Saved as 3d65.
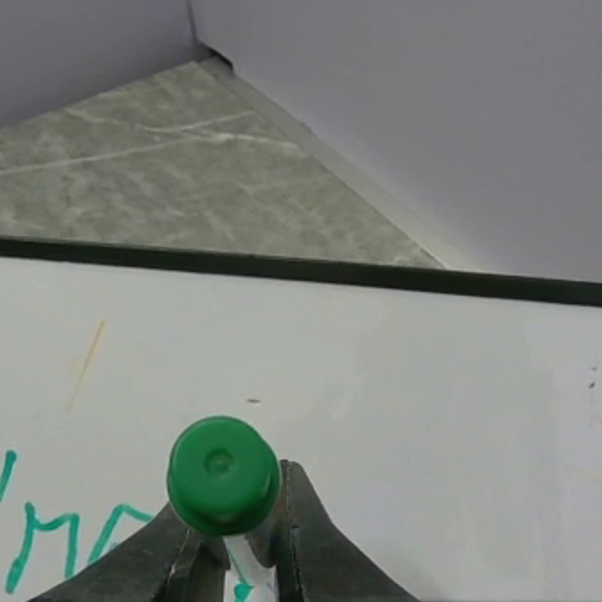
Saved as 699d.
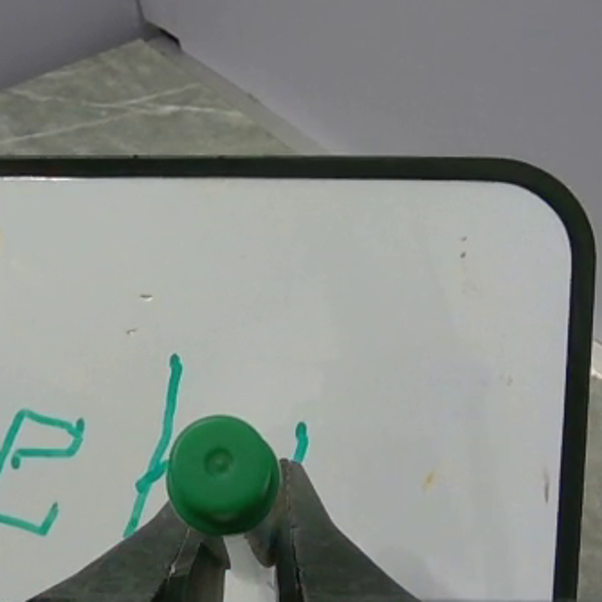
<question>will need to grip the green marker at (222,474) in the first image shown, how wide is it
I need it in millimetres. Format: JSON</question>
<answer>{"result_mm": 15}</answer>
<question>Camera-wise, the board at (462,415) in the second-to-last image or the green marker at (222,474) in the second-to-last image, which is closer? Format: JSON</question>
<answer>{"result": "green marker"}</answer>
